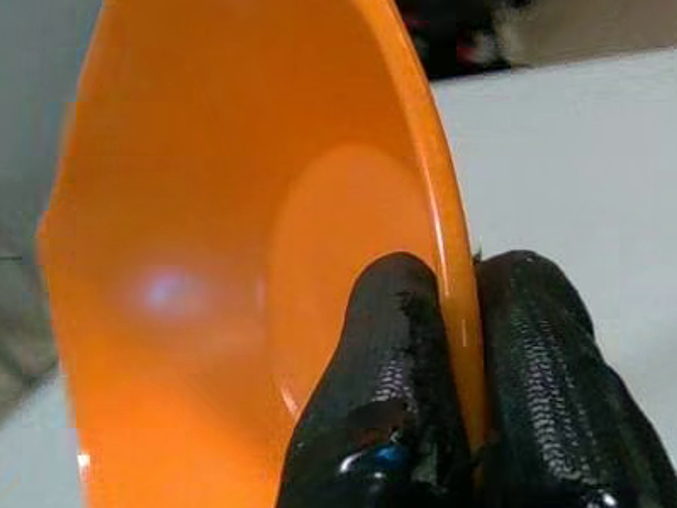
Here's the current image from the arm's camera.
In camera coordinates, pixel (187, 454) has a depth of 0.210 meters.
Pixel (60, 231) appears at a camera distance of 0.220 meters.
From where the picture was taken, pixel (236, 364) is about 0.211 meters away.
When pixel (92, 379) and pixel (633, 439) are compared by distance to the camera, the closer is pixel (633, 439).
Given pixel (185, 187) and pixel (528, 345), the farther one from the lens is pixel (185, 187).
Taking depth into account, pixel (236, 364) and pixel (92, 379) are 0.046 meters apart.
